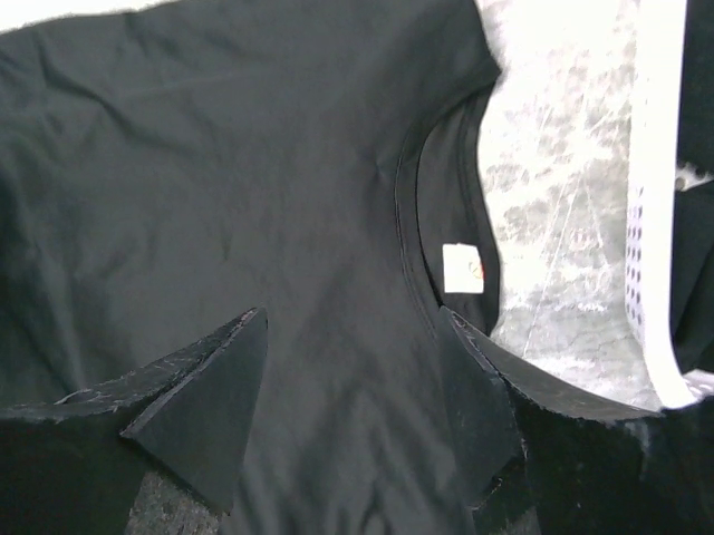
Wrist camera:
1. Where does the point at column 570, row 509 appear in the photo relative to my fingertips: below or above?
below
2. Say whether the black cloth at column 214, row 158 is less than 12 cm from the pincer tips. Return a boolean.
false
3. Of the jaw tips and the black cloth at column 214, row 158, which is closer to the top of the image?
the black cloth at column 214, row 158
